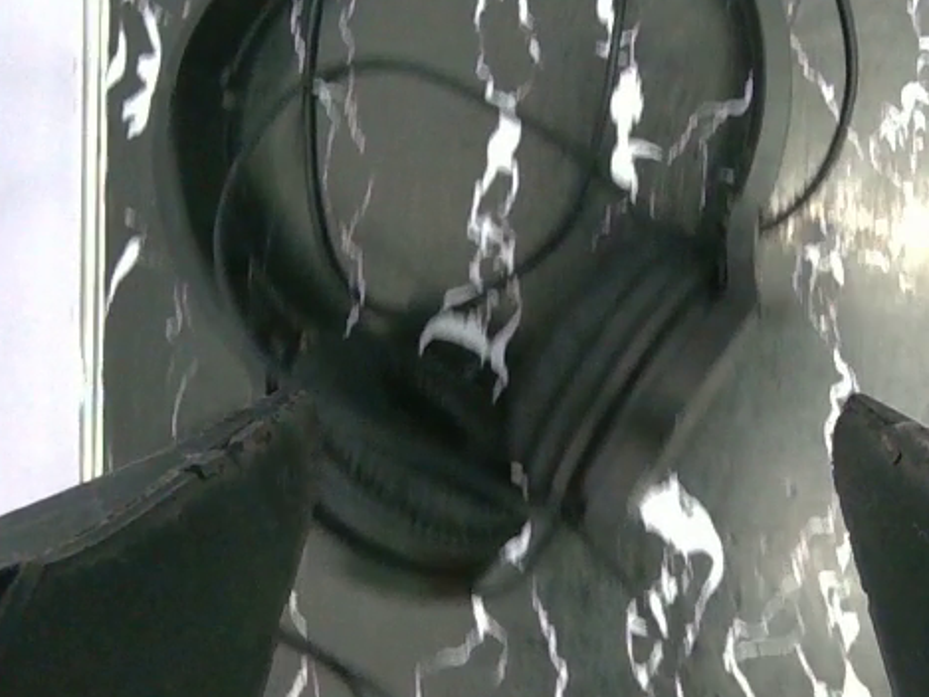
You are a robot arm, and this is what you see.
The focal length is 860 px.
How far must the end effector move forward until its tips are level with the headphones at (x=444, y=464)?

2.2 centimeters

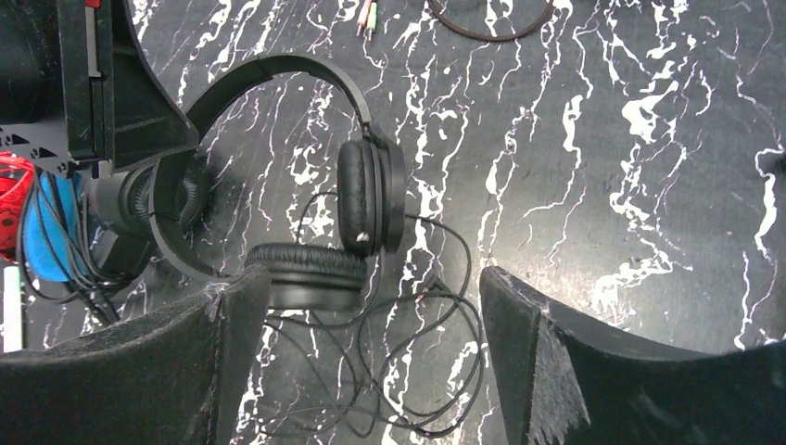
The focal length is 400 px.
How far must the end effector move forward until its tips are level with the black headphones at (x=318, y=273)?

3.7 centimeters

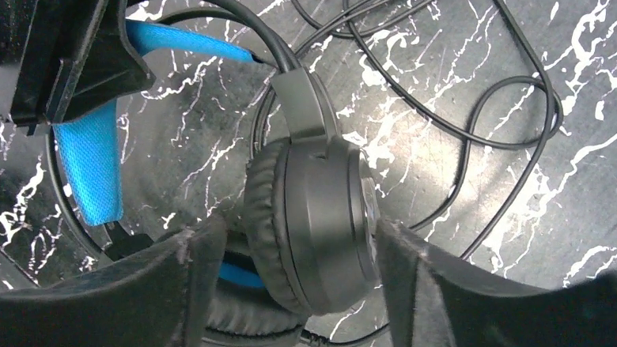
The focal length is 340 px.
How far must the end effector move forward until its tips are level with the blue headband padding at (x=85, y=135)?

7.0 centimeters

